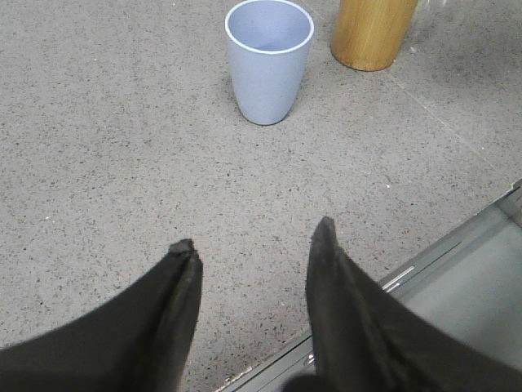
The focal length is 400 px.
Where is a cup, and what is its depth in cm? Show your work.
Location: (269, 32)
Edge pixels: (229, 62), (305, 62)
Apparent span = 305 - 229 = 76 px
Real span ≈ 6.9 cm
Distance = focal length · real span / apparent span = 400 · 6.9 / 76 = 36.3 cm
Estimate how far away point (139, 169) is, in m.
0.391
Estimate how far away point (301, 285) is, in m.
0.332
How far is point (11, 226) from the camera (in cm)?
35.2
